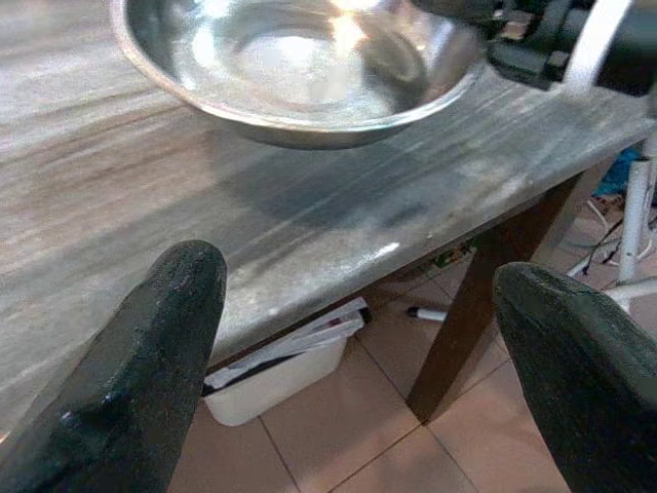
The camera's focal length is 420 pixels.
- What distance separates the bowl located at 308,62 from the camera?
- About 23.1 centimetres
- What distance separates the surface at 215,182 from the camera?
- About 21.5 centimetres
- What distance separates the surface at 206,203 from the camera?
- About 20.5 centimetres
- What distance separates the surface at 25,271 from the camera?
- About 17.2 centimetres
